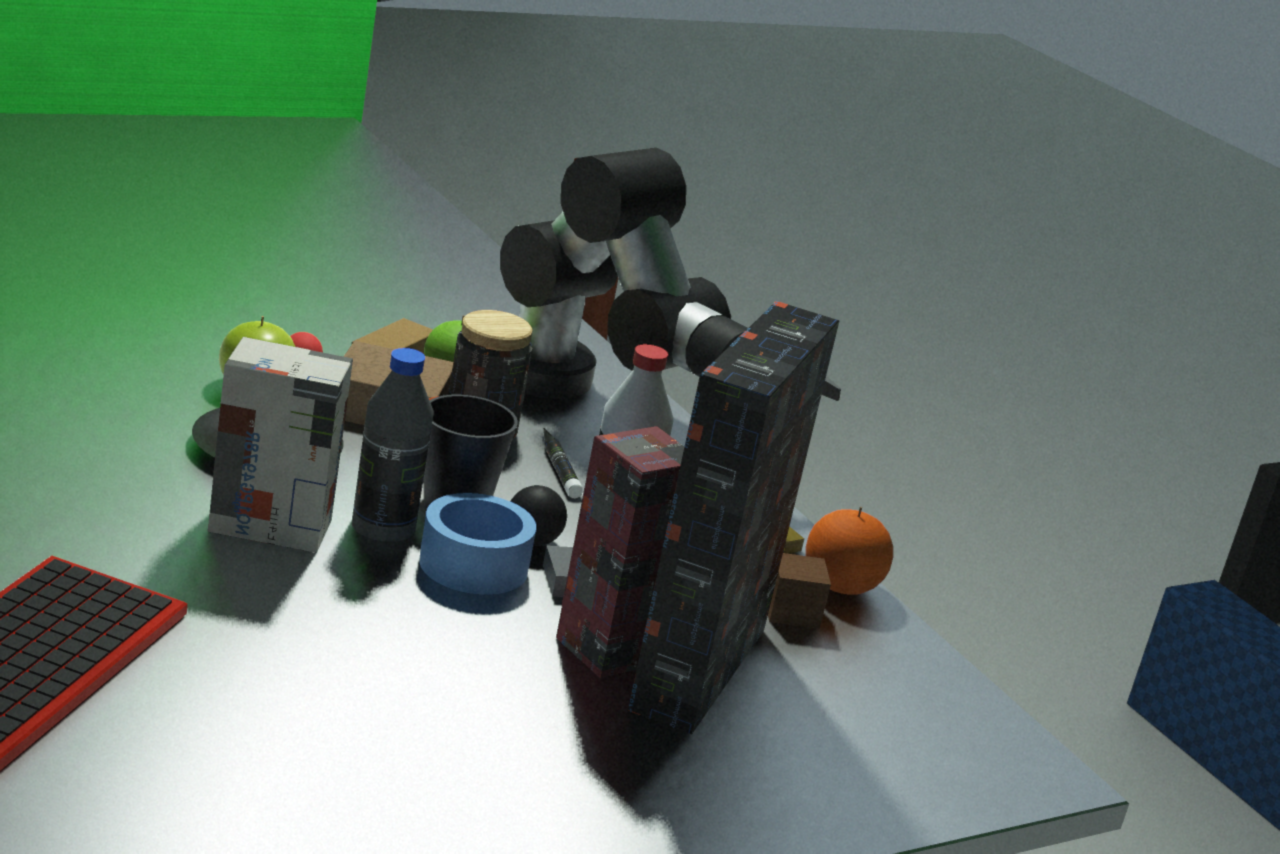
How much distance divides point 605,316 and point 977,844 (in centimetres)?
242.2

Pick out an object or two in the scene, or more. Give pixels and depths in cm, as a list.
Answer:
- jar [493, 359]: 197.8 cm

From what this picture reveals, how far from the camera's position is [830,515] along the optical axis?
6.131 ft

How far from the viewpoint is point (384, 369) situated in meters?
2.035

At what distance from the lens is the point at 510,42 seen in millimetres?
6493

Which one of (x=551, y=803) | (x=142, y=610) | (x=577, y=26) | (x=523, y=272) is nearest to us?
(x=551, y=803)

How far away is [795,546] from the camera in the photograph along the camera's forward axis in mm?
1936

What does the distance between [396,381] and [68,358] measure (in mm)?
459

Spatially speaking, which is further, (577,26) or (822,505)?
(577,26)

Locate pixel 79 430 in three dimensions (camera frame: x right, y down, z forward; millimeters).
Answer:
(-537, 3, 1897)

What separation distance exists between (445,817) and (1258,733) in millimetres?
1995

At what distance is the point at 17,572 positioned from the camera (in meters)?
1.654

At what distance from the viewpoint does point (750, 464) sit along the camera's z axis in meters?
1.515

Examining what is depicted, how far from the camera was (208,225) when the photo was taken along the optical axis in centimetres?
243.4

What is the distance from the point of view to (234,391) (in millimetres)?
1710

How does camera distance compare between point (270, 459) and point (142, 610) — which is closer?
point (142, 610)

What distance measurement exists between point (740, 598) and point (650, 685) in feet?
0.338

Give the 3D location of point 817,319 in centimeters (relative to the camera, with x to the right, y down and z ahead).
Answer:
(14.8, -9.0, 165.3)
